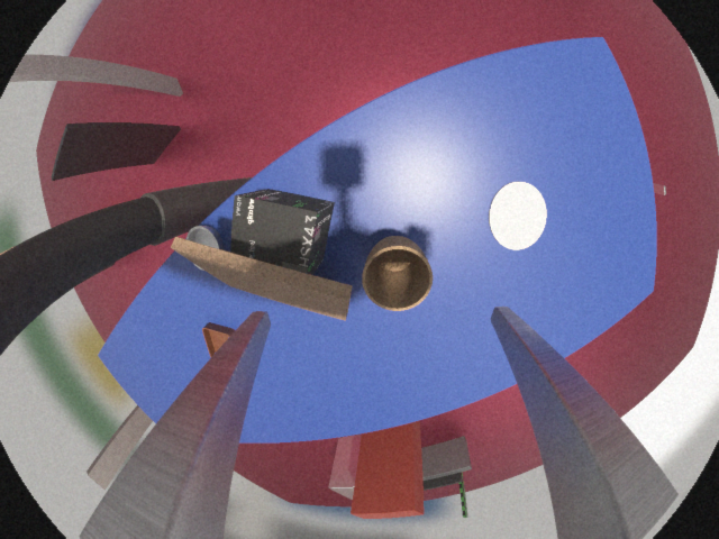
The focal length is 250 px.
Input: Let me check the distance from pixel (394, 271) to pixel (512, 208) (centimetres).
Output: 17 centimeters.
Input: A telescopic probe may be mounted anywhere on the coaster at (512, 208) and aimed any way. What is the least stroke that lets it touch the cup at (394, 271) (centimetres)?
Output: 10 centimeters.
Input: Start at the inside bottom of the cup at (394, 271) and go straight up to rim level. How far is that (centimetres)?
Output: 7 centimeters.
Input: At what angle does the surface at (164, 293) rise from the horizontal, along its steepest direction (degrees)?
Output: 0 degrees.
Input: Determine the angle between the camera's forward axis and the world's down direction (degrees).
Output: 23 degrees.
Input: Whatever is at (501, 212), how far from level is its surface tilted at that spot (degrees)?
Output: 0 degrees.
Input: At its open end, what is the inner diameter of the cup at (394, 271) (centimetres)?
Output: 6 centimeters.
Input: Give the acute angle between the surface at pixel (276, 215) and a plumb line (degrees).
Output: 90 degrees.
